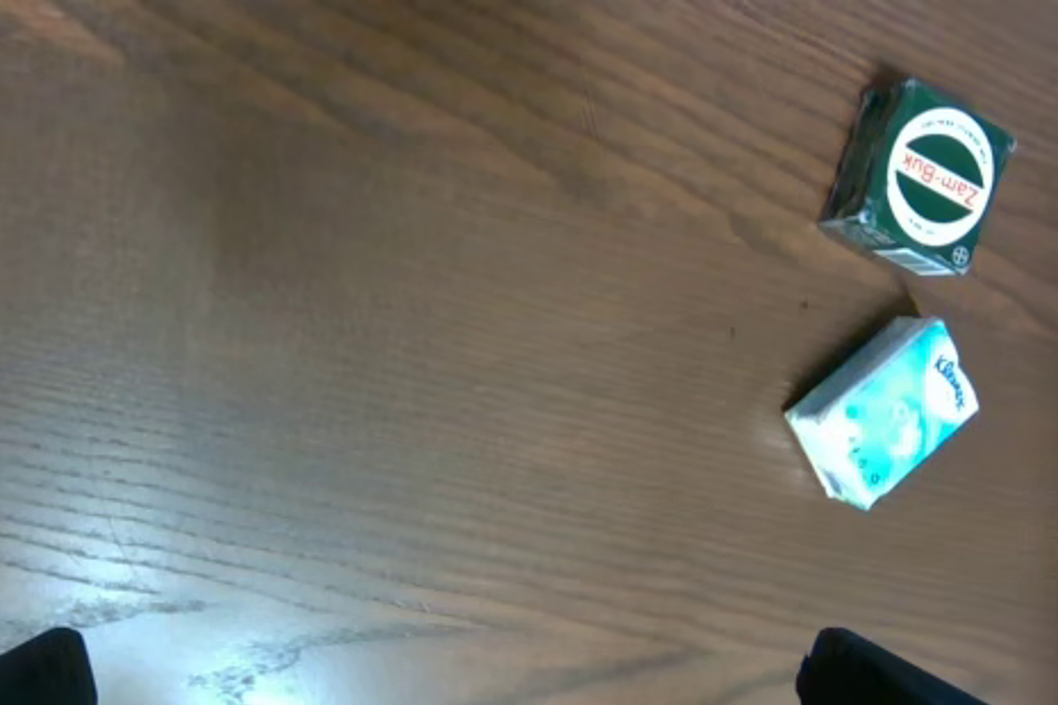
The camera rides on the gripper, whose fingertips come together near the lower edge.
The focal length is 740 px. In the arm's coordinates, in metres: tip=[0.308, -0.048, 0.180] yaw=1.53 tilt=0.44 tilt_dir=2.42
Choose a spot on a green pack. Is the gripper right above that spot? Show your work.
Green pack: pixel (927, 155)
Spot straight below the gripper: (290, 442)
Error right in the image ≈ 0.259 m
Error up in the image ≈ 0.119 m
Image right, in the arm's axes = (cos(yaw), sin(yaw)) = (cos(1.53), sin(1.53)) = (0.041, 0.999)
Image up, in the arm's axes = (-sin(yaw), cos(yaw)) = (-0.999, 0.041)
Move = error right × image right + error up × image up = 0.259 × (0.041, 0.999) + 0.119 × (-0.999, 0.041) = (-0.108, 0.264) m
Target = tip + move = (0.308, -0.048) + (-0.108, 0.264) = (0.200, 0.216) m
Distance to move = √((-0.108)² + 0.264²) = 0.285 m
Lined up (within 0.02 m)? 0.285 ≥ 0.02, so no
